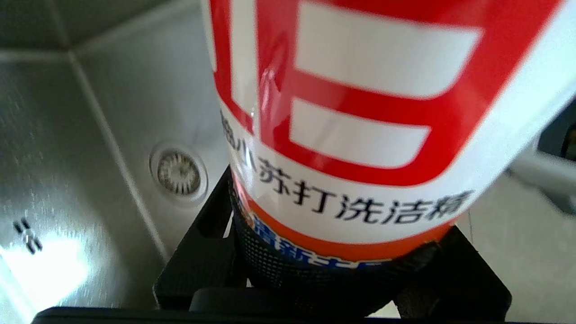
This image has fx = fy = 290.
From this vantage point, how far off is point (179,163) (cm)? 49.6 cm
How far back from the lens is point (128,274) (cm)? 51.6 cm
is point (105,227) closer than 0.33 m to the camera Nope
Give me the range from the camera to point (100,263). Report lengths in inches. 18.7 in
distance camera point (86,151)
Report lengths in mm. 485 mm
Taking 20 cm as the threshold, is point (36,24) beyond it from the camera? Yep
